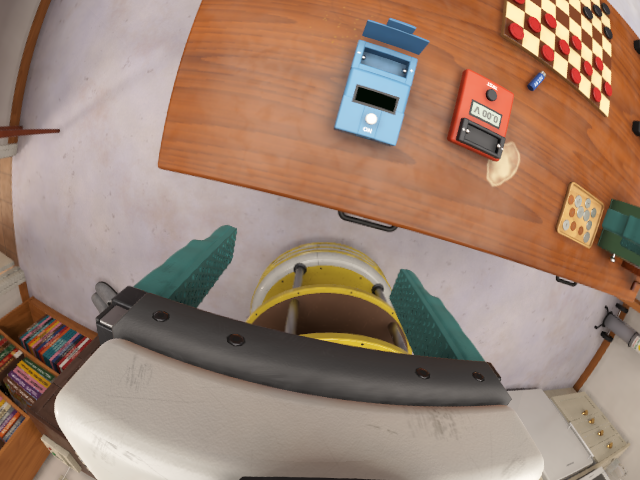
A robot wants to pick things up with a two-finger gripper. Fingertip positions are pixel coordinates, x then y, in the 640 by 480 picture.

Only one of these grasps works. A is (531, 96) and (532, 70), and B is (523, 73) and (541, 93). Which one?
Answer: B

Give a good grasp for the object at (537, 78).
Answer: [[528, 72], [540, 89]]

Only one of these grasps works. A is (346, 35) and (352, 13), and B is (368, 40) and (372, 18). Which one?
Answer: B

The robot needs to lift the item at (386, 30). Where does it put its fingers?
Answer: [[359, 25], [429, 48]]

